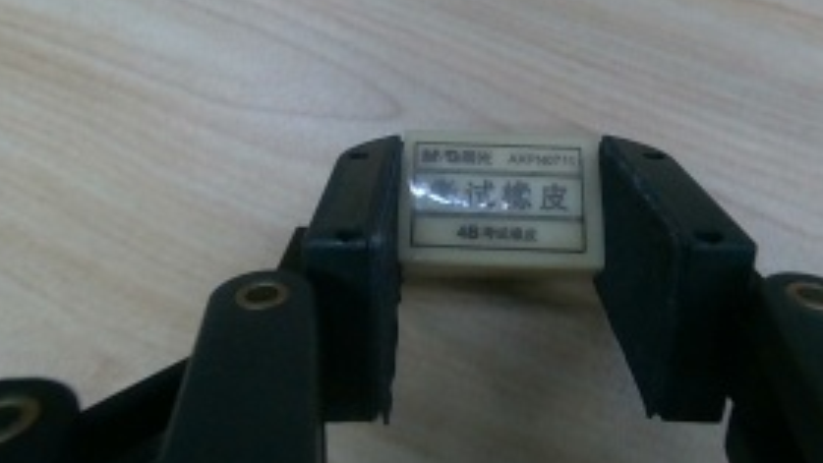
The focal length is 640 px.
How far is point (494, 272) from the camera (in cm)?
9.7
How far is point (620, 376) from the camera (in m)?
0.10
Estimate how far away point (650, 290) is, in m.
0.08
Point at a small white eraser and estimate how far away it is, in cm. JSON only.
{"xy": [499, 199], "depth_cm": 9.1}
